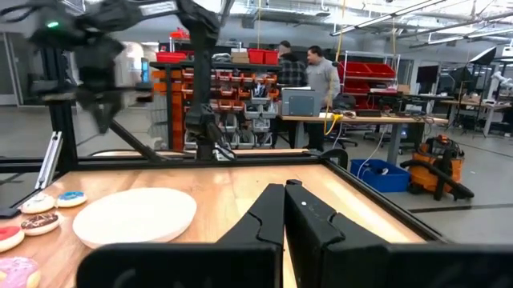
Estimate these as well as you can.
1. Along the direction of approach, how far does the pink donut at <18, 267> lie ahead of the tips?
139 mm
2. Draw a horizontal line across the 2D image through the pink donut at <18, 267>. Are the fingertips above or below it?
above
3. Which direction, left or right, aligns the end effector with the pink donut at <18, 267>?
left
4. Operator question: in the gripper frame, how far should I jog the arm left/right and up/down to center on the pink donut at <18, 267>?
294 mm left, then 187 mm down
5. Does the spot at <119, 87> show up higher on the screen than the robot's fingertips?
yes
